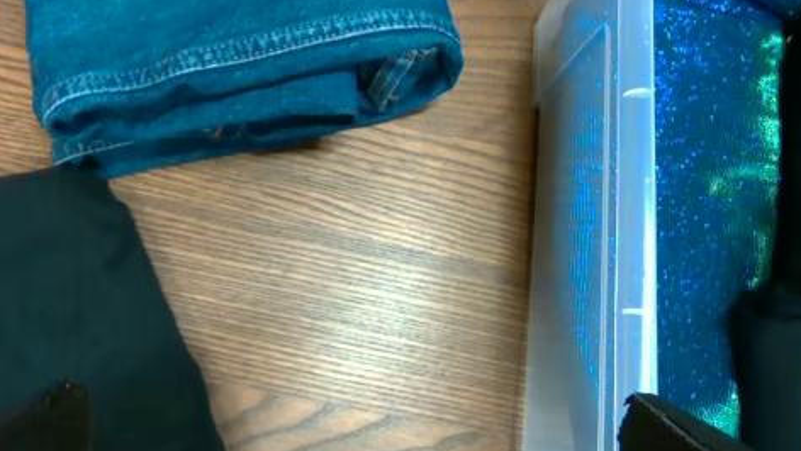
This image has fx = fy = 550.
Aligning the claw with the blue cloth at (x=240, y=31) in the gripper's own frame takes 2.1 in left and 1.5 in up.
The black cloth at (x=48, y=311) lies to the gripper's left.
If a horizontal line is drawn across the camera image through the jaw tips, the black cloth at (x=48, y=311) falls above it.
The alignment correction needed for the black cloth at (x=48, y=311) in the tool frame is 5.5 in left and 3.0 in down.
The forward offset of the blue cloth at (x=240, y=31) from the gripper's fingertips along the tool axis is 7.8 in.
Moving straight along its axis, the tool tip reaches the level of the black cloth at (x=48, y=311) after 5.3 in.
